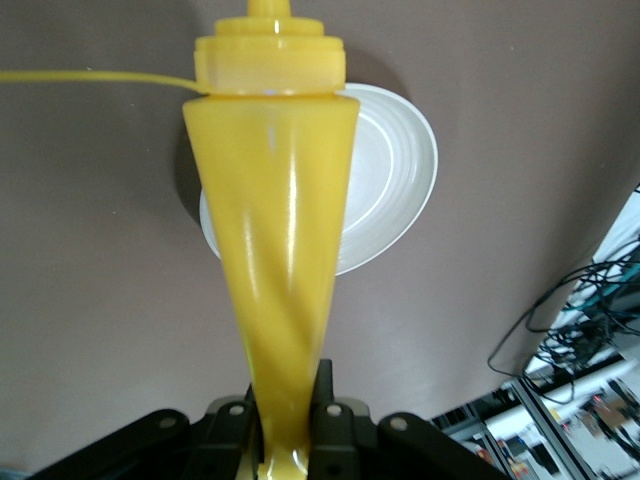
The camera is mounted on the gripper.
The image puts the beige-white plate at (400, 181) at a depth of 0.34 m.
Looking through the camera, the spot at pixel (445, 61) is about 0.29 m away.
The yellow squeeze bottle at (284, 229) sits 0.09 m from the camera.
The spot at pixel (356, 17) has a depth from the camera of 0.24 m.
